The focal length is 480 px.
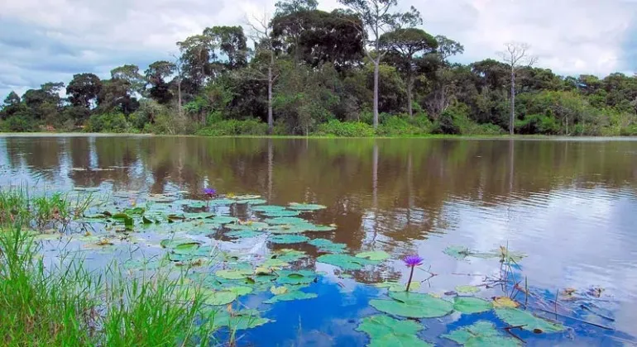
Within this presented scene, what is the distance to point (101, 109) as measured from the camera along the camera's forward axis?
158ft

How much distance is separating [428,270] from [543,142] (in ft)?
87.7

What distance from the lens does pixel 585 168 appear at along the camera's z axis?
12.7 m

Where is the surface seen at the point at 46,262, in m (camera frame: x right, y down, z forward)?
(-2.38, 0.78, 4.18)

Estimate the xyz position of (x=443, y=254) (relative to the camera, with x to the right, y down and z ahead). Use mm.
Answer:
(1243, 800, 4738)

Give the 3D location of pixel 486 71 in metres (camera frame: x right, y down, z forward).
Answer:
(14.66, -8.94, 41.81)

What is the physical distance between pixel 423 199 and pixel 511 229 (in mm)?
2233

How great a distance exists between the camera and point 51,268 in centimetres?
378

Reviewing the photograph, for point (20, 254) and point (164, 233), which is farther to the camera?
point (164, 233)

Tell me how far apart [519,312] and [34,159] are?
49.0 feet

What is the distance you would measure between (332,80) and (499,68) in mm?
14735

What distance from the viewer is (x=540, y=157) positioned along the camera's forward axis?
54.4ft

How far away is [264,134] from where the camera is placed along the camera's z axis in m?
35.4

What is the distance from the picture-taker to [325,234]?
550 centimetres

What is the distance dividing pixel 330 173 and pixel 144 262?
7811 mm

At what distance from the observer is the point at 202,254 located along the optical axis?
4.41 metres

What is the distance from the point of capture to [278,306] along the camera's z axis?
3311mm

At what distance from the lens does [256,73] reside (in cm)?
3600

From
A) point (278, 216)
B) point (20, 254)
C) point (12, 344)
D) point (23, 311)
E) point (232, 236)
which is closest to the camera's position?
point (12, 344)

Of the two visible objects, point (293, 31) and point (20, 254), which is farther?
point (293, 31)

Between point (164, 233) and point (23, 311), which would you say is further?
point (164, 233)

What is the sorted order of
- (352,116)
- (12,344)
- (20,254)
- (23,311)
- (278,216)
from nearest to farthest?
(12,344) → (23,311) → (20,254) → (278,216) → (352,116)

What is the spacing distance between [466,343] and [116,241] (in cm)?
361
